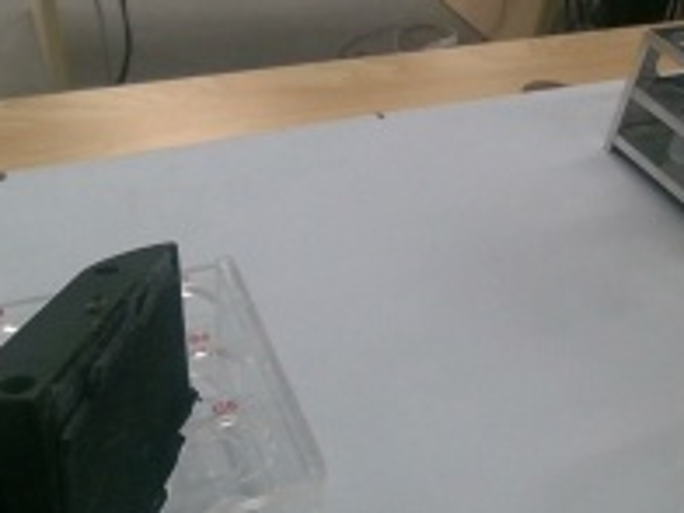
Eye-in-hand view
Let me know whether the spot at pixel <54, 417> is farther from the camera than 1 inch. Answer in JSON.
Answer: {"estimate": true}
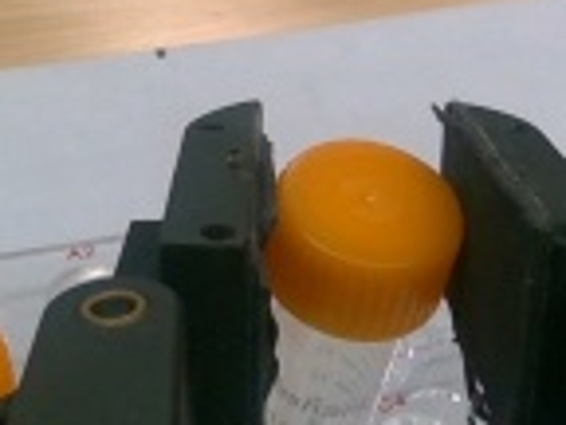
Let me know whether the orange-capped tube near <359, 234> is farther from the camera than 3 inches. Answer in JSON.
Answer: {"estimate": true}
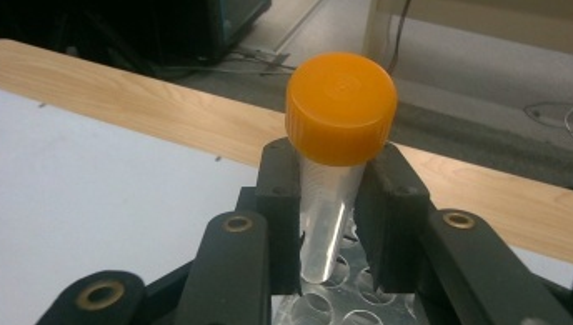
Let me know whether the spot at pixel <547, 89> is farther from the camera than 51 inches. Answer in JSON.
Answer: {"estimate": true}
